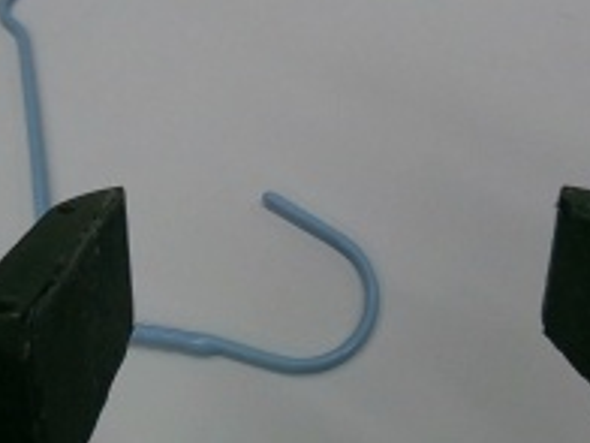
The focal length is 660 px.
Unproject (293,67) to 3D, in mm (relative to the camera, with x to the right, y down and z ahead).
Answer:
(-1, -60, 251)

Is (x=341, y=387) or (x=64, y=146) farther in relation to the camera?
(x=64, y=146)

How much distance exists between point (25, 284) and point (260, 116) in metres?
0.17

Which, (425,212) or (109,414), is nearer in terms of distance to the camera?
(109,414)

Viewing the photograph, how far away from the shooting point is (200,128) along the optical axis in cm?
23.6

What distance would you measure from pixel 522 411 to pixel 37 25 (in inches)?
9.03

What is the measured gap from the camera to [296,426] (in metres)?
0.18

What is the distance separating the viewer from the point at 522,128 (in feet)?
0.78

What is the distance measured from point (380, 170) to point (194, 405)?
99 mm

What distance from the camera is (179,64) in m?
0.25

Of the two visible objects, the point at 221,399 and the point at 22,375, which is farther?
the point at 221,399

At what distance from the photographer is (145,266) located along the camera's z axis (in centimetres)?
20.8

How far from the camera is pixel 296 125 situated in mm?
237

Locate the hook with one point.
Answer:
[368, 296]

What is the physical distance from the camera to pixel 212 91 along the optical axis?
0.804 feet

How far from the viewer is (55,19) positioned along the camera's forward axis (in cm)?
26.6

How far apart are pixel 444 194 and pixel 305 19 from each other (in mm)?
97

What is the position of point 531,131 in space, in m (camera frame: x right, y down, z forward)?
(0.085, -0.033, 0.236)
